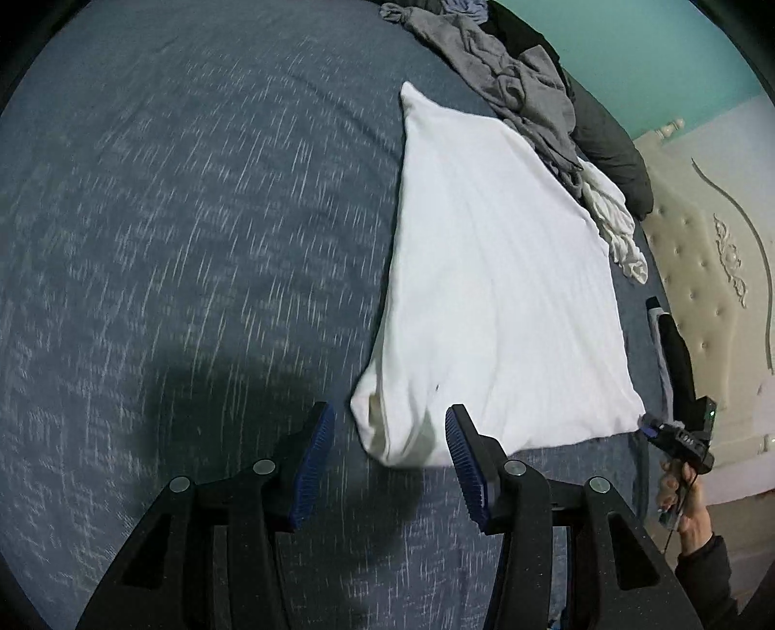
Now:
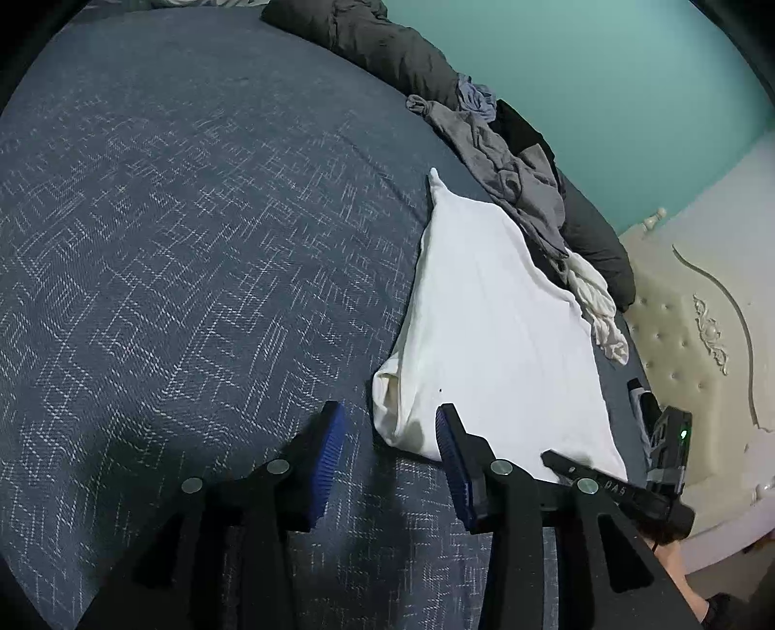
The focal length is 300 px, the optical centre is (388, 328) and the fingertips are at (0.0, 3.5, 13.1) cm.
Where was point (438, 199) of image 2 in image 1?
[410, 128]
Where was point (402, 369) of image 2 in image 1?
[383, 386]
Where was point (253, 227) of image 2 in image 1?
[182, 259]
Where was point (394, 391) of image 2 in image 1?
[376, 410]
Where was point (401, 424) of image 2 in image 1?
[392, 444]
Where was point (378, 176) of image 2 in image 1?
[341, 118]
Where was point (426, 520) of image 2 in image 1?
[422, 524]
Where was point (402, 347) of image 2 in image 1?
[380, 352]
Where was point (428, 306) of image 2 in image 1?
[408, 280]
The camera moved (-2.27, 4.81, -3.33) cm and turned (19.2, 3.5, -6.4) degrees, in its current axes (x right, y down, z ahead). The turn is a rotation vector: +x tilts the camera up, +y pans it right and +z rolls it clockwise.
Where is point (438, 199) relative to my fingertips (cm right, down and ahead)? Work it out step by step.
Same point in image 1: (410, 128)
Lens distortion: too large to triangulate
Depth by eye ≈ 28.4 cm
Right of the camera ≈ 5.2 cm
Down from the camera ≈ -13.2 cm
Offset = (right, down, depth) - fingertips = (5.2, -13.2, 28.4) - (0.0, 3.5, 13.1) = (5.2, -16.7, 15.3) cm
Between the fingers? no
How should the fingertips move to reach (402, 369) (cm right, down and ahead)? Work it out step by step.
Same point in image 1: (383, 386)
Lens distortion: small
Without the rotation = (383, 386) rotated by (-19.2, -3.5, 6.4) degrees = (349, 500)
Shift in y = 500 - 369 = 131 px
Pixels from centre = 500 - 328 = 172 px
Depth = (focal length · move down - pixels from centre · move ahead) / shift = (300 · 4.81 - 172 · (-3.33)) / 131 = (1443 - (-572.76)) / 131 = 2015.76 / 131 = 15.4 cm
Right of the camera = (x - centre x) · depth / focal length = (402 - 388) · 15.4 / 300 = 0.7 cm
Down from the camera = (y - centre y) · depth / focal length = (369 - 328) · 15.4 / 300 = 2.1 cm
Offset = (right, down, depth) - fingertips = (0.7, 2.1, 15.4) - (0.0, 3.5, 13.1) = (0.7, -1.4, 2.3) cm
Between the fingers? no
